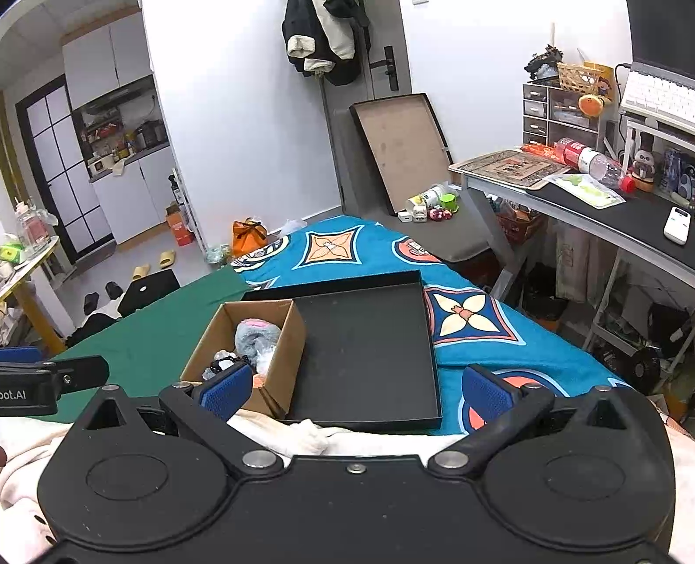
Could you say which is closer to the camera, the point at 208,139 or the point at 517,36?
the point at 517,36

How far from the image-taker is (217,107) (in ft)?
4.811

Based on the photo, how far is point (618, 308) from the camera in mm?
670

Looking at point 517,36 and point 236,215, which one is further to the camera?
point 236,215

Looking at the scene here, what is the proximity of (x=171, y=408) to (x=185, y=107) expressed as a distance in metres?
1.798

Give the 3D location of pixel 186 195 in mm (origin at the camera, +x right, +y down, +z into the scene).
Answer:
(-929, -501, 1673)

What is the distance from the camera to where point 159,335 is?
723mm

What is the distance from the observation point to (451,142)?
3.709 feet

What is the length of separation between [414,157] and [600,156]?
0.733m

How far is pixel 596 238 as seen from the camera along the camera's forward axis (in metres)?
0.641

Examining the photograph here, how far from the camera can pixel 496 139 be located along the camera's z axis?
948mm

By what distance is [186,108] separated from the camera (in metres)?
1.379

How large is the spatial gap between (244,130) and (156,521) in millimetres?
1883

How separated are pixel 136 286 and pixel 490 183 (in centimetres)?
163.5

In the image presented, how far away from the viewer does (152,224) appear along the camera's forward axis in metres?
2.590

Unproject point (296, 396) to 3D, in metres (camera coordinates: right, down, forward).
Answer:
(-0.085, 0.190, 0.516)

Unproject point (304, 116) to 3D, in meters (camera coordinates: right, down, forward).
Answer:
(-0.258, -0.982, 1.749)

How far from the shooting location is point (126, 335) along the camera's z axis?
2.446 ft

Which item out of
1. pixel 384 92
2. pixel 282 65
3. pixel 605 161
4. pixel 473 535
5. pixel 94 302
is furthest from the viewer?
pixel 94 302

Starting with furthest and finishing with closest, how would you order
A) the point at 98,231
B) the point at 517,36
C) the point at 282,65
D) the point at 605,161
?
the point at 98,231 > the point at 282,65 > the point at 517,36 > the point at 605,161

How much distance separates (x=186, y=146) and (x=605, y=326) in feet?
6.399

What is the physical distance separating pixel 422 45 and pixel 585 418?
52.49 inches
